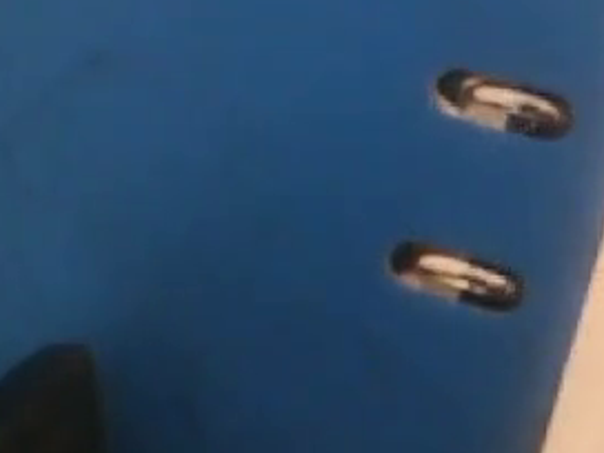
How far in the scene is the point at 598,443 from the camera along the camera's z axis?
6.40 inches

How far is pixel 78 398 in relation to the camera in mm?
113

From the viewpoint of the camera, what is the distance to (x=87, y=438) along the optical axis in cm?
11.8

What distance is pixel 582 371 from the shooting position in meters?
0.166

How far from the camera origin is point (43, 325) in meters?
0.139
